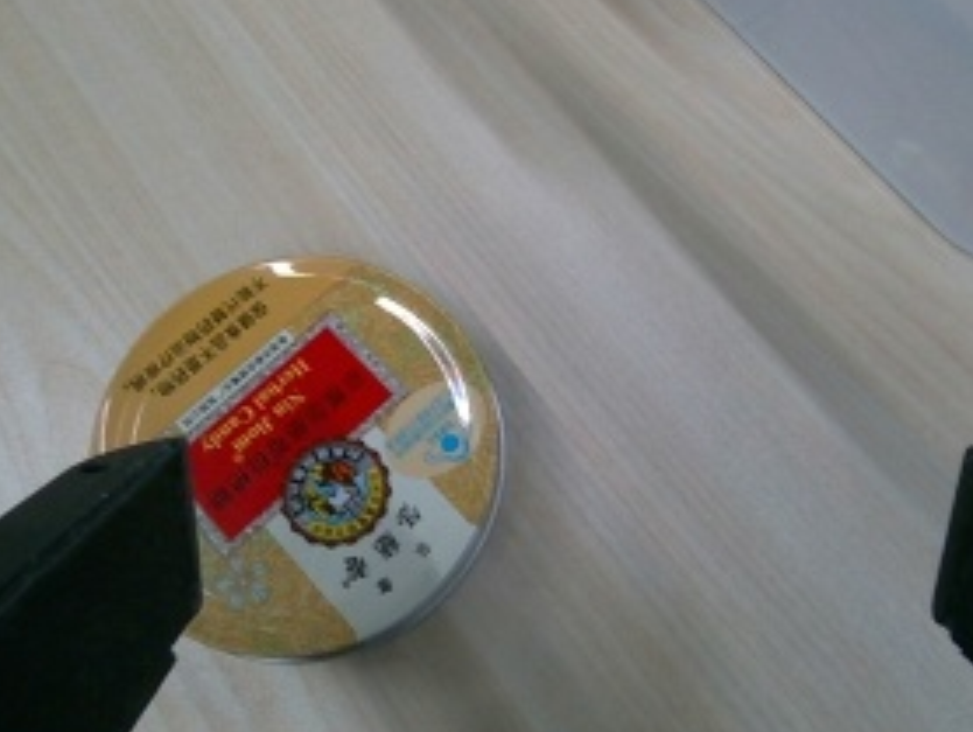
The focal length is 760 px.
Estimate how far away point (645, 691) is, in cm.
13.7
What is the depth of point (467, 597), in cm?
14.3
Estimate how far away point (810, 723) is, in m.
0.135
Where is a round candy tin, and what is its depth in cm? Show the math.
Position in the image: (306, 369)
Endpoints: (224, 279), (401, 625)
Size in pixels = sqrt((401 - 224)^2 + (625 - 279)^2) = 389 px
True size ≈ 6.9 cm
Depth = focal length * true size / size in pixels = 760 * 6.9 / 389 = 13.5 cm
